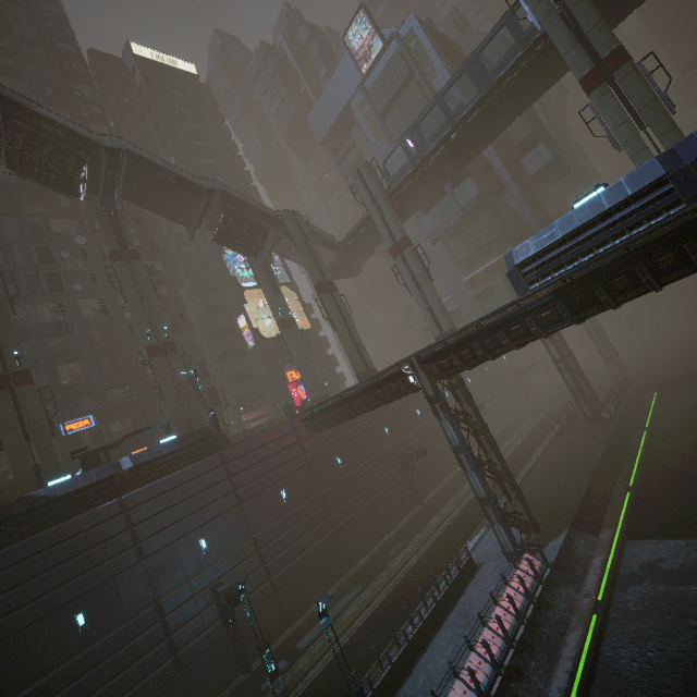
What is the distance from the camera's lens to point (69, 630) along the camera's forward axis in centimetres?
1678

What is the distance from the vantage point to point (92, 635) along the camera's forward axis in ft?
56.3

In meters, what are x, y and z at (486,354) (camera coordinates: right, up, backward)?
(6.60, -0.29, -16.70)

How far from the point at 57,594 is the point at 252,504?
1037cm

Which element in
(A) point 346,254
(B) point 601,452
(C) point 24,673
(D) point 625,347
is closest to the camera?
(C) point 24,673

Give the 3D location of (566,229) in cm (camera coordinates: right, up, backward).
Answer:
(811, 443, -1295)

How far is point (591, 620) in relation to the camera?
1373 cm

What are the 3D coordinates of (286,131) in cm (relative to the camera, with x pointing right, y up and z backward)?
(-1237, 4368, -7006)

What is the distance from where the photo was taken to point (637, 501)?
803 inches

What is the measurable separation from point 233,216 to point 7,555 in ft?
89.5

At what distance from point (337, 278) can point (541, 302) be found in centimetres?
3077

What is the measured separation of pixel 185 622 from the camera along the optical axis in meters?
19.3

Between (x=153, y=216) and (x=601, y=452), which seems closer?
(x=601, y=452)

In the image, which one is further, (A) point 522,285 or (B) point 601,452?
(B) point 601,452

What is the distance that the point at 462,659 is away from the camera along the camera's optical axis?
46.2 ft

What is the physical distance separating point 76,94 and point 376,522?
55.2 metres

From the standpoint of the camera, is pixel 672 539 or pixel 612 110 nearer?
pixel 672 539

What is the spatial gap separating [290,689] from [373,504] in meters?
14.0

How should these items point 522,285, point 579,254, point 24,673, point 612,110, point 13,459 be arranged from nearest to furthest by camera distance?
1. point 579,254
2. point 522,285
3. point 24,673
4. point 612,110
5. point 13,459

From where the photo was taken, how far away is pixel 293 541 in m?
24.5

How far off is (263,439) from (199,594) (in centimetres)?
972

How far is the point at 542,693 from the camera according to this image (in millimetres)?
12320

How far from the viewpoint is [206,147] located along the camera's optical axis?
48.7 meters
